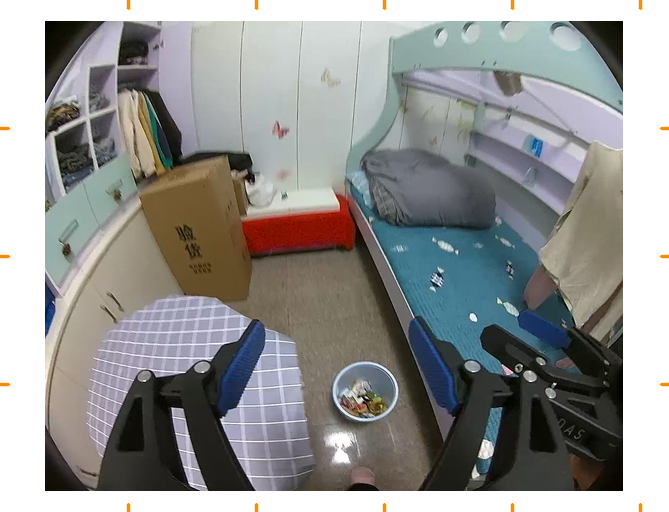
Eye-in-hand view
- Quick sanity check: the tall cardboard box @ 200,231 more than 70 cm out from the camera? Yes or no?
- Yes
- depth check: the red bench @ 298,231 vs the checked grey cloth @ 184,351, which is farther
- The red bench
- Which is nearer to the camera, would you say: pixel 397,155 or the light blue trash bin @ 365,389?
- The light blue trash bin @ 365,389
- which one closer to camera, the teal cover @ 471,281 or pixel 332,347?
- The teal cover @ 471,281
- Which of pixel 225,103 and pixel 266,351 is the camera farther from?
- Pixel 225,103
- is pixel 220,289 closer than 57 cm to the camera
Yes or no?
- No
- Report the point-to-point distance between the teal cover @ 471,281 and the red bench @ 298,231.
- 109.7 cm
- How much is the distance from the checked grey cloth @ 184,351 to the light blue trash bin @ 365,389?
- 76.9 cm
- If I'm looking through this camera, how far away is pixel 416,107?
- 130.2 cm
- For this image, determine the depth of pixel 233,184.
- 119.6 cm
